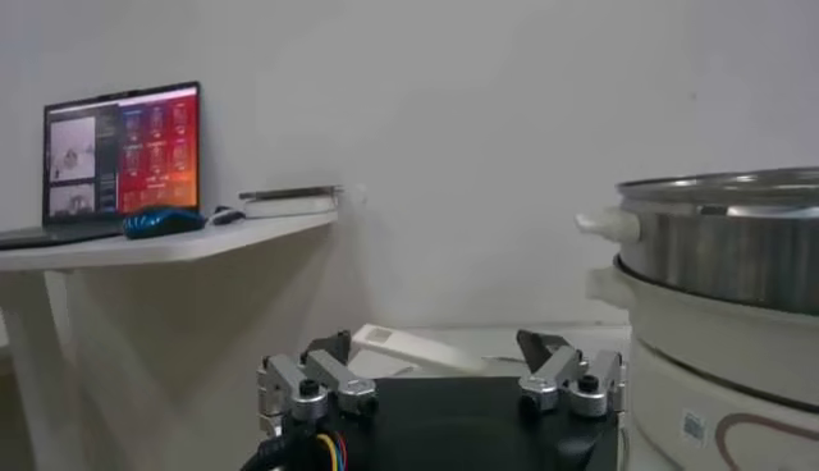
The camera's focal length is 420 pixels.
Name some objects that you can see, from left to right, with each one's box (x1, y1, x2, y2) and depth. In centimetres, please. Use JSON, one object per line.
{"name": "laptop", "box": [0, 82, 200, 250], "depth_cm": 84.7}
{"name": "blue computer mouse", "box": [123, 206, 206, 239], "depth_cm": 50.5}
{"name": "white power strip", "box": [352, 324, 488, 375], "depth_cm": 45.1}
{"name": "white electric steamer pot", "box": [577, 168, 819, 470], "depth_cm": 27.1}

